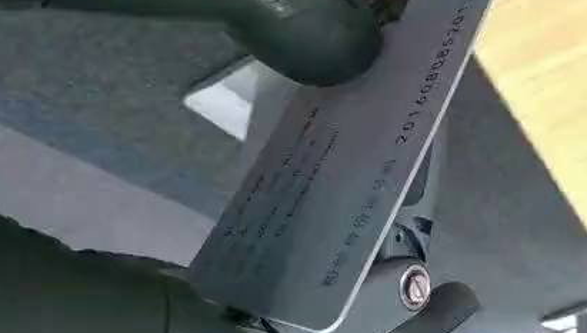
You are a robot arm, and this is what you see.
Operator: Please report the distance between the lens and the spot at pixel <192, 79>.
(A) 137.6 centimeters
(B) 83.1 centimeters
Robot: (A) 137.6 centimeters
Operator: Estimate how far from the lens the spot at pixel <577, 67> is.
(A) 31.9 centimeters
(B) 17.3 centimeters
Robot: (A) 31.9 centimeters
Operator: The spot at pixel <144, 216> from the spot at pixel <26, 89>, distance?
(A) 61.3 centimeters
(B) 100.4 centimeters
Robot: (A) 61.3 centimeters
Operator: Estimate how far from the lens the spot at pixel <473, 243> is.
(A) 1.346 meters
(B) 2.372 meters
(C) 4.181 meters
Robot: (B) 2.372 meters
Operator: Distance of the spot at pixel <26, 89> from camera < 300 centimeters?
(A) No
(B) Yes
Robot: (B) Yes
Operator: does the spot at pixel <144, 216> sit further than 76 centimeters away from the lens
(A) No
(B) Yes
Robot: (B) Yes
